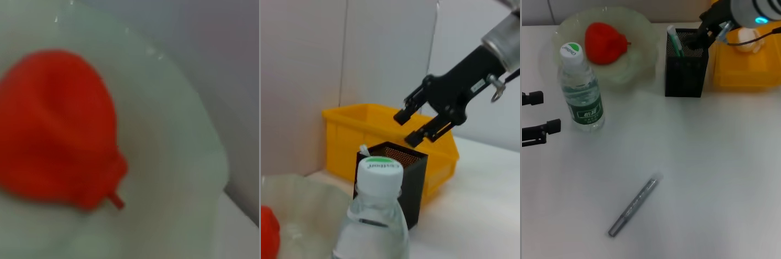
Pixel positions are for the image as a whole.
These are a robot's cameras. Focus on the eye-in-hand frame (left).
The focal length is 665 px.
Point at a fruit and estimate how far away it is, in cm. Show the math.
Location: (43, 138)
Edge pixels: (48, 51), (48, 202)
Span in the image = 202 - 51 = 151 px
Real span ≈ 8.3 cm
Depth = focal length * real span / span in the image = 665 * 8.3 / 151 = 36.6 cm
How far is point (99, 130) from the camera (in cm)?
35.3
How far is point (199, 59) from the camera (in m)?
0.425
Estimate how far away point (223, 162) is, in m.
0.368
